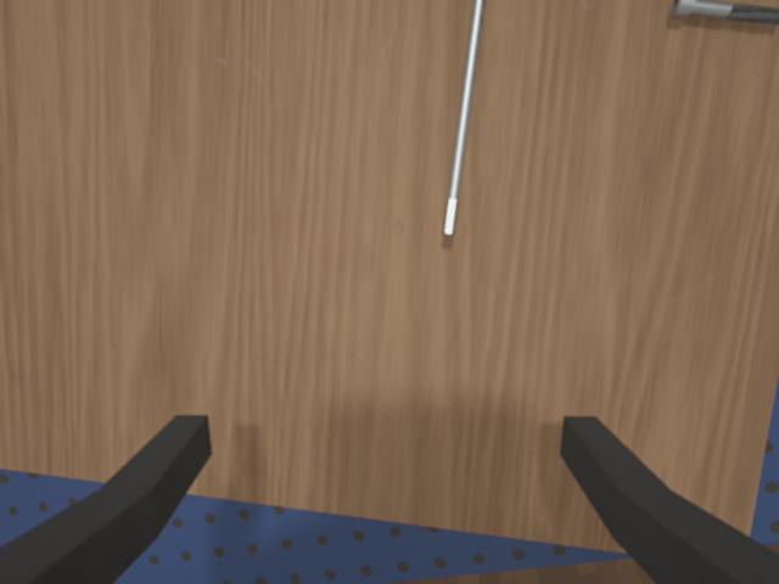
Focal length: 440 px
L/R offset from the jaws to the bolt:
right 0.09 metres
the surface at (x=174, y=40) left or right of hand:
left
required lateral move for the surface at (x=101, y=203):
left
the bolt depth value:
0.12 metres
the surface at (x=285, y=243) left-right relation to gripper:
left
